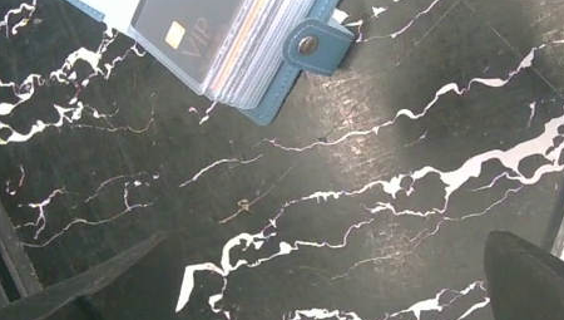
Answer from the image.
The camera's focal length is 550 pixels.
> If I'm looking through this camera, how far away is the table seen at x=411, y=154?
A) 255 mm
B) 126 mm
A
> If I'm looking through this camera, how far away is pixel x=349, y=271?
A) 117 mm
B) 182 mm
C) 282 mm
C
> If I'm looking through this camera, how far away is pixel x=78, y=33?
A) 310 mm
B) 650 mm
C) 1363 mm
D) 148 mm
A
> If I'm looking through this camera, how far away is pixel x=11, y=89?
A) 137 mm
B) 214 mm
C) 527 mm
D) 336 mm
D
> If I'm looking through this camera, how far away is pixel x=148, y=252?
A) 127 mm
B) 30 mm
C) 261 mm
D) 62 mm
A
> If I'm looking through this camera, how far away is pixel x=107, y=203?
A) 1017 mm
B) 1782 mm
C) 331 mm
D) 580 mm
C
